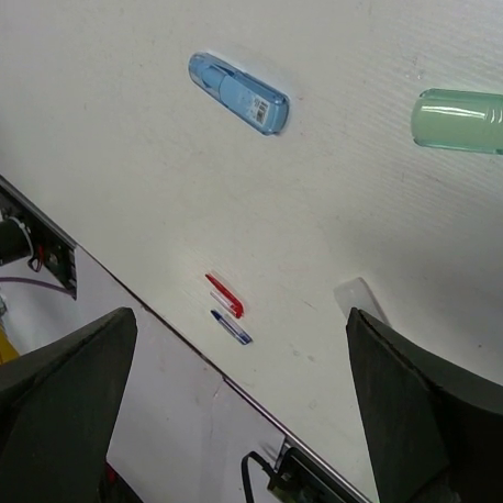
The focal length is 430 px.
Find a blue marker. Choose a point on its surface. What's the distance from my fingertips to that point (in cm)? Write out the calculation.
Where the fingertips would meet: at (241, 318), depth ≈ 14.9 cm
Blue marker: at (243, 93), depth ≈ 27.6 cm
Forward = object depth − fingertip depth = 27.6 − 14.9 = 12.7 cm
Right of the fingertips ≈ -0.4 cm
Down from the fingertips ≈ -13.0 cm
Total distance = √(forward² + right² + down²) = √(12.7² + (-0.4)² + (-13.0)²) = 18.2 cm
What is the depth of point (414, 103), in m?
0.222
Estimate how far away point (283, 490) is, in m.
0.471
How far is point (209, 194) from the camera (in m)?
0.359
